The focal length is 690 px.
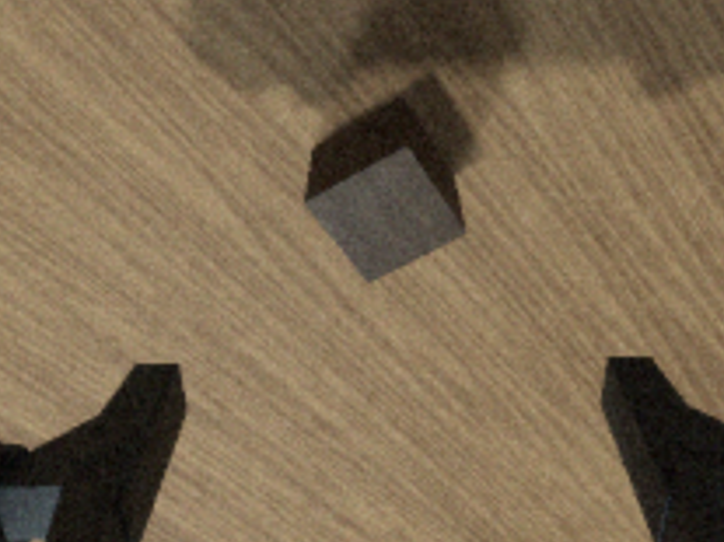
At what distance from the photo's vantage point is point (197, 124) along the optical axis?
0.193 metres

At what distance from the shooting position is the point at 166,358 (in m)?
0.249

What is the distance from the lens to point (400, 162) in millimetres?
166

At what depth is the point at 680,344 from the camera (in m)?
0.244

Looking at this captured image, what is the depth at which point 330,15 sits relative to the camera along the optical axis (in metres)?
0.173
